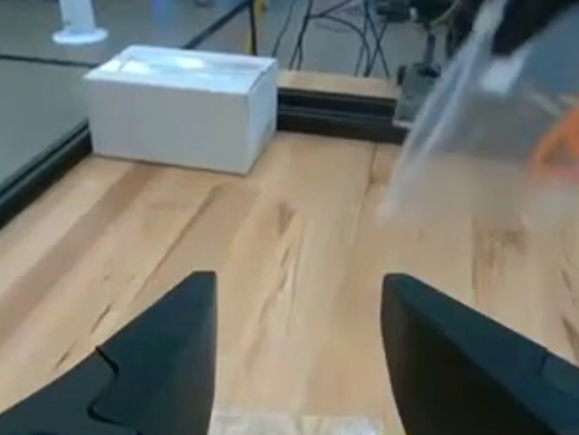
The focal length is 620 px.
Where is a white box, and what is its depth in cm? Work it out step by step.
Position in the image: (179, 102)
Opposite edges: (87, 99), (275, 118)
Size in the image = √((275 − 87)² + (118 − 99)²) = 189 px
Physical size ≈ 17.9 cm
Distance from the camera = focal length × physical size ÷ size in the image = 620 × 17.9 ÷ 189 = 58.7 cm
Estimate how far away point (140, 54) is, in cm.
61.7
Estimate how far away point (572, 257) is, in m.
0.46
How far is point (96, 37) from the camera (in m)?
3.42
